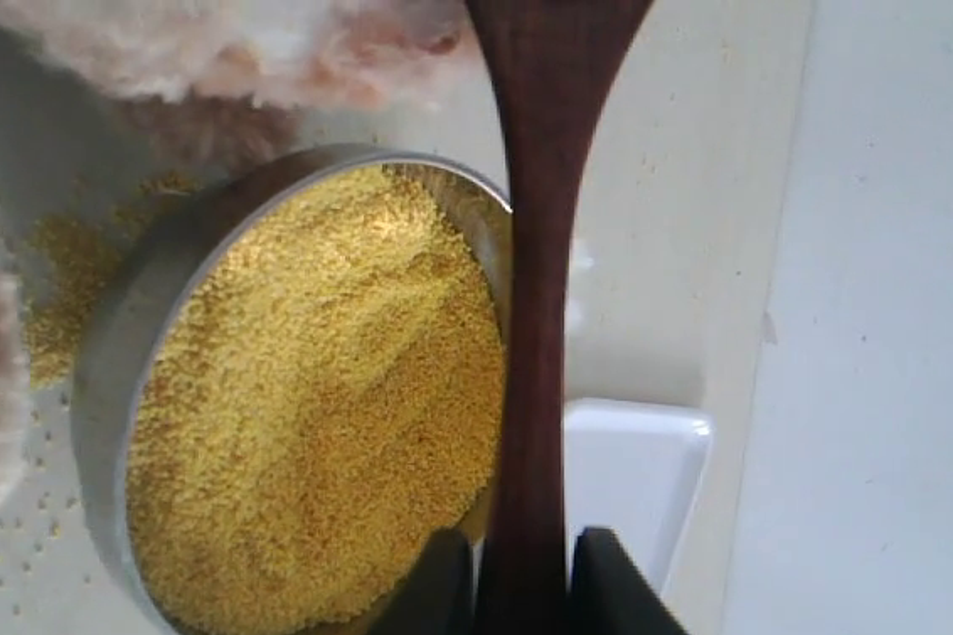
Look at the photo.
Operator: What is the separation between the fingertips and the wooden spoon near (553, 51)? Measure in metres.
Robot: 0.07
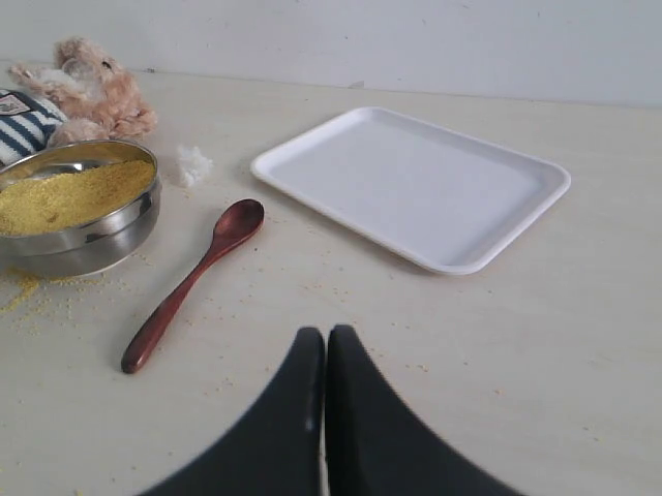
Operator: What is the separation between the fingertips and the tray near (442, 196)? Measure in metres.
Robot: 0.36
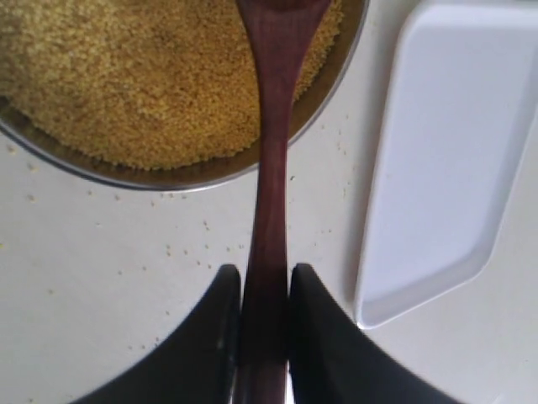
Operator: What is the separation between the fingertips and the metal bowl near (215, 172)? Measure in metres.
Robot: 0.05
